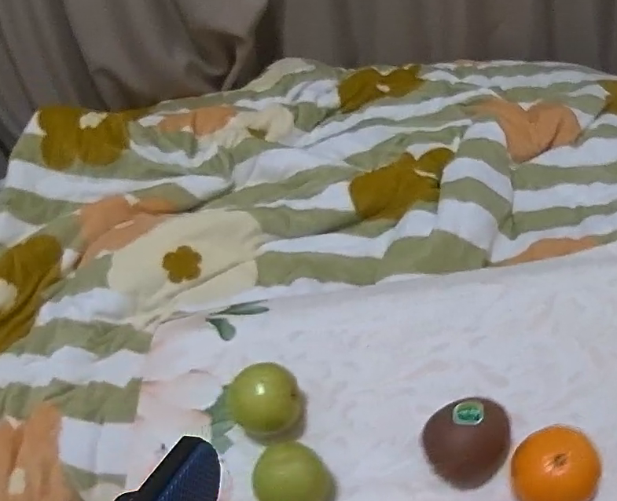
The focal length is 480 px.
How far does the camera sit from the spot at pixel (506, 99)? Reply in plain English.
It's 1054 millimetres away.

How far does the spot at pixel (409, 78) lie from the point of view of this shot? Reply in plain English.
1197 millimetres.

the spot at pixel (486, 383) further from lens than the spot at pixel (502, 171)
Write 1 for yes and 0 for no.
0

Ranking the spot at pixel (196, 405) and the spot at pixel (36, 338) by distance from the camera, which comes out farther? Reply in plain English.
The spot at pixel (36, 338).

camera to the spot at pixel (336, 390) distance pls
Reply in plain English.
It's about 367 millimetres away.

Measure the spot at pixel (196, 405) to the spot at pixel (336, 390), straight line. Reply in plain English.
I'd say 120 millimetres.

